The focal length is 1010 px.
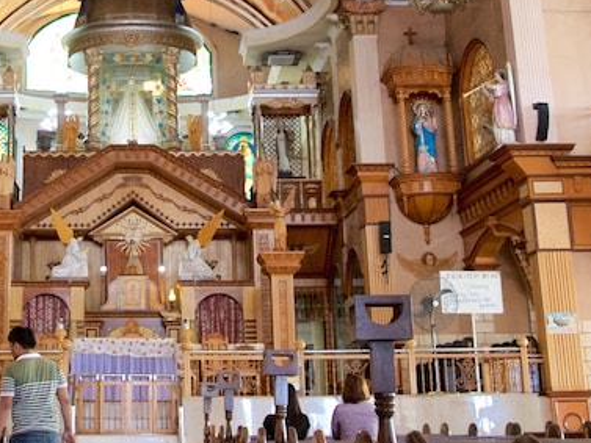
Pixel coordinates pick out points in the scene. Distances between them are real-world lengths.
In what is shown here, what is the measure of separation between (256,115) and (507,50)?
322 inches

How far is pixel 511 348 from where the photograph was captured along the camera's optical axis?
14.7 m

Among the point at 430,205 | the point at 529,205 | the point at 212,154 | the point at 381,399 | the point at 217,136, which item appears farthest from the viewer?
the point at 217,136

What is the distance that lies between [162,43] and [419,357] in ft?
37.6

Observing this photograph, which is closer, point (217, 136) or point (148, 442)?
point (148, 442)

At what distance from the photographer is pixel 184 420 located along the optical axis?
11592 mm

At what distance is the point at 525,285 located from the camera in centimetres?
1679

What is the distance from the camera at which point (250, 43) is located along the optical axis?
22.1 m

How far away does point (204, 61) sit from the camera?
99.6ft

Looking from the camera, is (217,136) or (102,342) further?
(217,136)

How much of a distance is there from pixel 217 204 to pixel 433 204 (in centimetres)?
426

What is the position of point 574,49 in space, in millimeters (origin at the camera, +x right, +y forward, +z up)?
(3955, 15268, 2511)

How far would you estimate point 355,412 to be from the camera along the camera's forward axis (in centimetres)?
756

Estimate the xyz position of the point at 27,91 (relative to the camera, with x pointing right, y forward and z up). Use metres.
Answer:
(-7.49, 27.49, 3.62)

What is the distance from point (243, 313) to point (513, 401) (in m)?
6.53

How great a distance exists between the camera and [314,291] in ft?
72.0

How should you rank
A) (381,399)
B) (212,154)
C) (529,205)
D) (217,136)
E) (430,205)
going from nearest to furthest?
(381,399), (529,205), (430,205), (212,154), (217,136)

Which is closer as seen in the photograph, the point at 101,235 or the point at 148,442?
the point at 148,442

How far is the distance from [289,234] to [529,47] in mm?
7496

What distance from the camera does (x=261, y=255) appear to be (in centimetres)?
1743

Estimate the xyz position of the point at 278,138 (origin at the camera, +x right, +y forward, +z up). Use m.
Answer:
(-0.41, 23.15, 1.89)

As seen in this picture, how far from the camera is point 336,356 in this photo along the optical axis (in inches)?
516

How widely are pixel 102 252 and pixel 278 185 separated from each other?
3974mm
